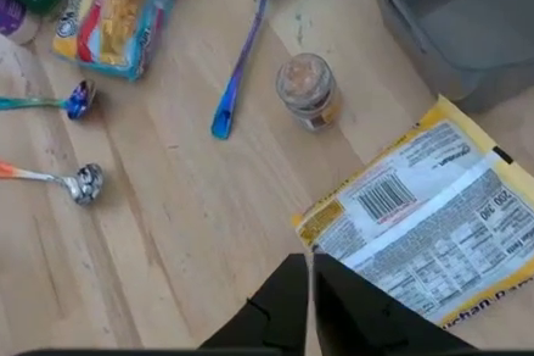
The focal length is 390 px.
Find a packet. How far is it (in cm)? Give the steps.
Pixel: (110, 27)
Edge pixels: (69, 2), (160, 32)
Span in pixels = sqrt((160 - 69)**2 + (32 - 2)**2) = 96 px
Real span ~ 9.5 cm
Distance from the camera = focal length * real span / span in pixels = 390 * 9.5 / 96 = 38.6 cm
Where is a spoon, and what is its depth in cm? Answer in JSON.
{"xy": [82, 184], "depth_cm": 37.5}
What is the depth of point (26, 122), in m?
0.44
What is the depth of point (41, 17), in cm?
44.7
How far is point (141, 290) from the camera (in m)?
0.34
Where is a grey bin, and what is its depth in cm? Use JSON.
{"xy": [488, 33], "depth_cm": 28.3}
